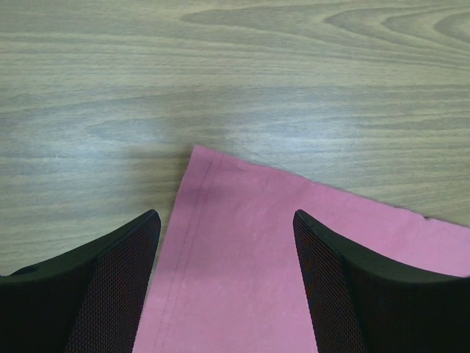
Give me the range from the camera to the pink cloth near (228, 293).
=> 0.217 m
